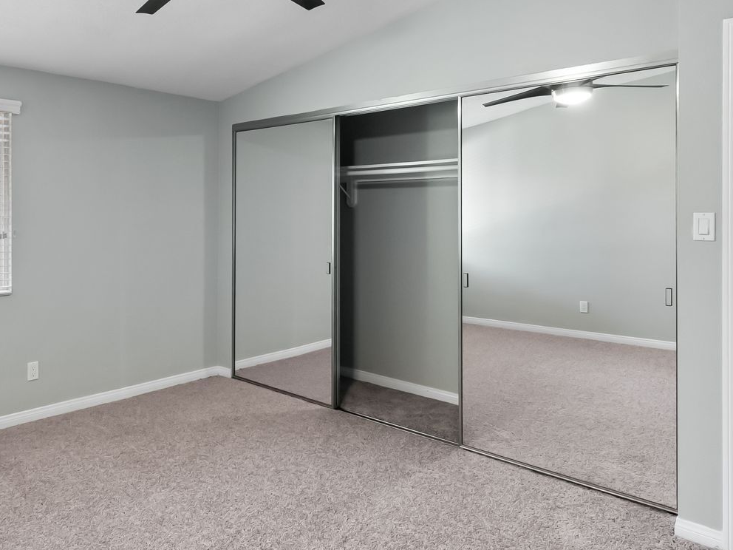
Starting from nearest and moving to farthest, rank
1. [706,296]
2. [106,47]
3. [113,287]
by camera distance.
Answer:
[706,296], [106,47], [113,287]

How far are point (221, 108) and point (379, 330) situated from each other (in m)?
2.26

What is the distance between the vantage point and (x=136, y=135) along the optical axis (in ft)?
13.5

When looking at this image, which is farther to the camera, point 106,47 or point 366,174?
point 366,174

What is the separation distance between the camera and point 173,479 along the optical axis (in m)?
2.98

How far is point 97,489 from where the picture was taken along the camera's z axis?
2.80 meters

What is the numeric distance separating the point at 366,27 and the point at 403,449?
263 centimetres

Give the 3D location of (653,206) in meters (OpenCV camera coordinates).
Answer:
(1.30, -0.34, 3.08)

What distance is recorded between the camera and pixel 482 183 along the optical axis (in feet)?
11.6

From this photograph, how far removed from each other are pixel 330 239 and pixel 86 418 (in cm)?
212

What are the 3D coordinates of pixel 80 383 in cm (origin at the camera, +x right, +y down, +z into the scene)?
(-206, 78, 388)

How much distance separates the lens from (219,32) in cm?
336

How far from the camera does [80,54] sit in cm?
330

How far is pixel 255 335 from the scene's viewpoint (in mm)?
4721

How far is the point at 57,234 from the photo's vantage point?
3658 millimetres

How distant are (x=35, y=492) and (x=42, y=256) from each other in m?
1.60

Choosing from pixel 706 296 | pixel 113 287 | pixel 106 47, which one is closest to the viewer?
pixel 706 296

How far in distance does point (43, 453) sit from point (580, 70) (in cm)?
358

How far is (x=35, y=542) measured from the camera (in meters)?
2.30

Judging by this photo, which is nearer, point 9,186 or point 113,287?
point 9,186

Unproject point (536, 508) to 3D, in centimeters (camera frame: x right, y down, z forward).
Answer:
(74, 107, 302)

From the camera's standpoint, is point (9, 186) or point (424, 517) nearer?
point (424, 517)

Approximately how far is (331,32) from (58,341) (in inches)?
110
